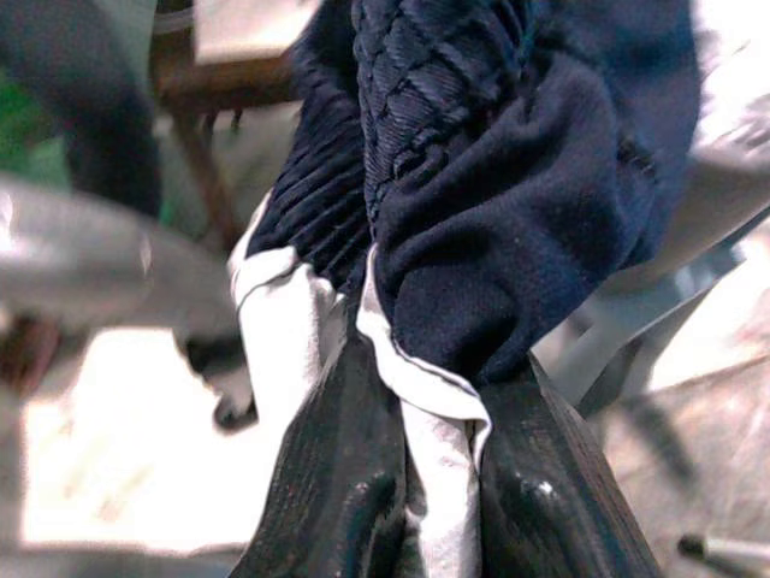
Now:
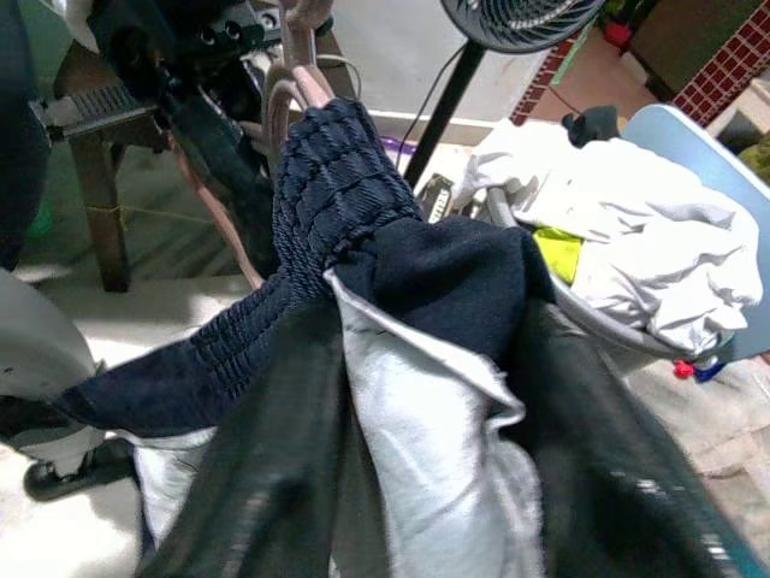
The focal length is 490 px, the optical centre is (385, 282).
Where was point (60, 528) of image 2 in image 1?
[242, 454]
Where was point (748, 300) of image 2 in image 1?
out of view
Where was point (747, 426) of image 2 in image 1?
out of view
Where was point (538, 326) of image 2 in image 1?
on the gripper
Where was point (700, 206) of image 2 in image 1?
out of view
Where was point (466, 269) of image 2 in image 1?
moved
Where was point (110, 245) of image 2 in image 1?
[219, 213]
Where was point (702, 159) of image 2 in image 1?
out of view
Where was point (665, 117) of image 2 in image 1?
out of view
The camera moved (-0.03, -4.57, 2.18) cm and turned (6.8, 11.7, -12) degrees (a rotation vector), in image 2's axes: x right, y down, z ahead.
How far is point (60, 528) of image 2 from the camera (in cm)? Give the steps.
In image 1: (242, 454)
Lens distortion: small
With the camera's turn undone = (242, 454) rotated by (-6.8, -11.7, 12) degrees = (69, 492)
Shift in y = 492 - 528 = -36 px
Pixels from centre = 492 - 282 = 210 px
Depth = (focal length * move down - pixels from centre * move ahead) / shift = (490 * (-4.57) - 210 * 2.18) / (-36) = (-2239.3 - 457.8) / (-36) = -2697.1 / (-36) = 74.9 cm
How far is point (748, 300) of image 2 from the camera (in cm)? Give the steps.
In image 1: out of view, so can't triangulate
Depth ~ 50.4 cm
